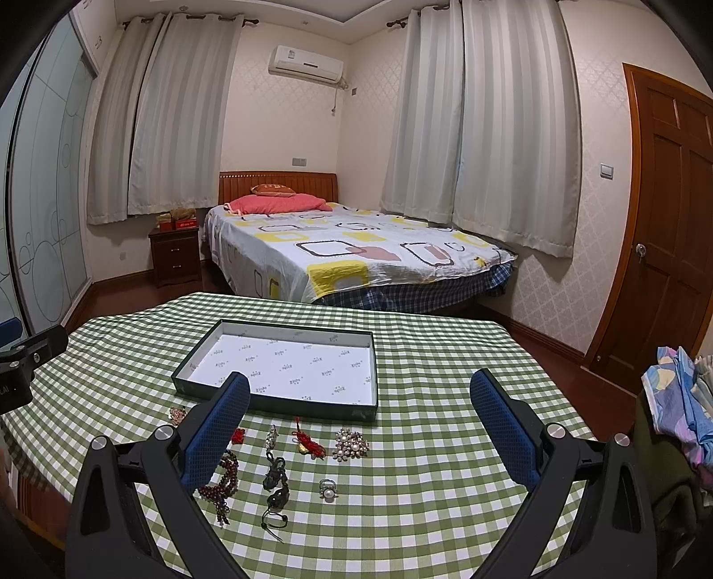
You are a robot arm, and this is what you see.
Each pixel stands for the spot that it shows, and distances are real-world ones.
Question: How far is the spot at (531, 175) away from the spot at (218, 512)? Tell me briefly.
Answer: Straight line: 2.0 metres.

Question: what depth is the pearl brooch at (352, 444) at
Tell me briefly.
Answer: About 0.3 metres from the camera.

Question: Which is closer to the camera if you compare the spot at (218, 512) and the red knotted charm at (308, 443)? Tell me briefly.
Answer: Going with the spot at (218, 512).

Question: Tell me the distance from the camera to the spot at (426, 241). Tell me briefly.
Answer: 1.4 metres.

Question: How far is the pearl brooch at (352, 444) from the spot at (508, 281)? Tell me briefly.
Answer: 1.7 metres or so.

Question: So which is further, the spot at (305, 129) or the spot at (296, 283)? Tell me briefly.
Answer: The spot at (305, 129), by depth.

Question: I'd like the distance from the camera to the spot at (229, 173). Tell me briefly.
Answer: That's 2.3 metres.

Question: what depth is the spot at (508, 281) at
Tell me briefly.
Answer: Close to 1.7 metres.

